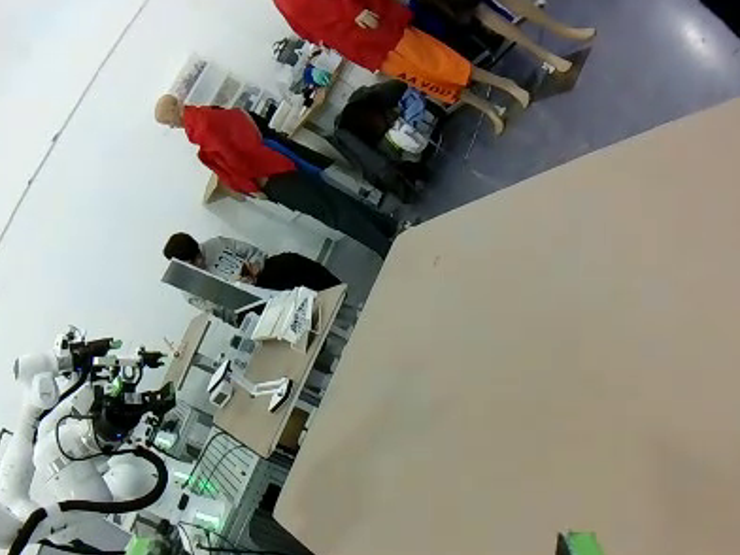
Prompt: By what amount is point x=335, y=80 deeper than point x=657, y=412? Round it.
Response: Around 326 centimetres

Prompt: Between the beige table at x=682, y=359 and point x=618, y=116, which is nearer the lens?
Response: The beige table at x=682, y=359

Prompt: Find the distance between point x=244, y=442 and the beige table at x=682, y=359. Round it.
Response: Around 177 centimetres

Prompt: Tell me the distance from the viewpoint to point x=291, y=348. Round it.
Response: Around 212 centimetres

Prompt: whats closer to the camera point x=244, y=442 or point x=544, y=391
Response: Point x=544, y=391

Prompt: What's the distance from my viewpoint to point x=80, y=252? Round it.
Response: Around 342 centimetres

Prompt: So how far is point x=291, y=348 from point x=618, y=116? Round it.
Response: Around 156 centimetres

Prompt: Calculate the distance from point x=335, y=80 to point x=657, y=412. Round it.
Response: Around 351 centimetres

